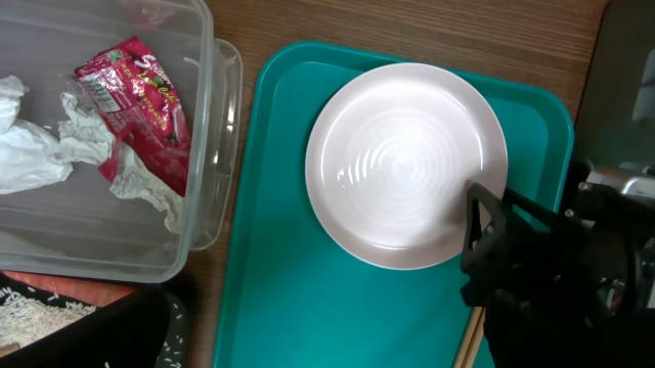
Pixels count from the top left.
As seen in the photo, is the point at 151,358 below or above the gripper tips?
below
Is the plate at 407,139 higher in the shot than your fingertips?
yes
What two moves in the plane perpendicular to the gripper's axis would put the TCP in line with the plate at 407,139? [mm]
75 right, 27 down
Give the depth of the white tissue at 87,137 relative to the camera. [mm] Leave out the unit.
265
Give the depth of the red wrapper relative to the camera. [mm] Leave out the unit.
270
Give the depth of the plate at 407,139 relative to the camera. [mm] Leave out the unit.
314
